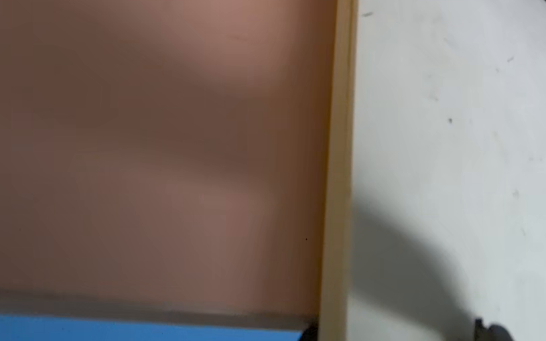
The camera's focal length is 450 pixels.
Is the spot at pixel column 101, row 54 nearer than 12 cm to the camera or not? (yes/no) yes
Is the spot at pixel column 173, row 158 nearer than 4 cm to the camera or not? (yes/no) no
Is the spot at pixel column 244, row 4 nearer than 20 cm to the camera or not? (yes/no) yes
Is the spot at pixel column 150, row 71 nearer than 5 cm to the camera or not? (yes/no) no
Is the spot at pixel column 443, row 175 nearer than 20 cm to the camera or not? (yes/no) yes
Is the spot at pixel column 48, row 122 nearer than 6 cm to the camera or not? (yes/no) no
